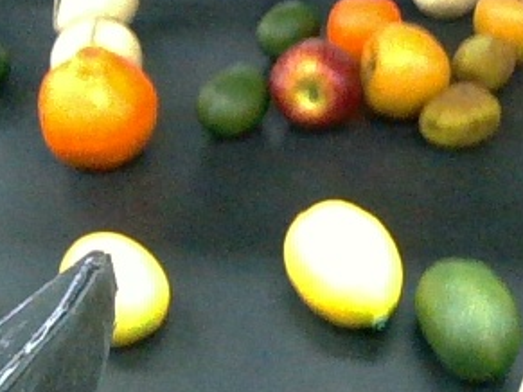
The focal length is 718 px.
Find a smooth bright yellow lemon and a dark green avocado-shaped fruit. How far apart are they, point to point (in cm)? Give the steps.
Smooth bright yellow lemon: at (342, 261), depth: about 44.6 cm
Dark green avocado-shaped fruit: at (468, 315), depth: about 41.6 cm
Offset in the image plane: about 7.7 cm
Depth offset = 44.6 - 41.6 = 3.0 cm
Straight-line distance = sqrt(offset in the image plane^2 + depth offset^2) = sqrt(7.7^2 + 3.0^2) = 8.3 cm
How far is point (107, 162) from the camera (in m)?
0.610
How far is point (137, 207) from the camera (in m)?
0.581
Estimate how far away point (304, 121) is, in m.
0.662
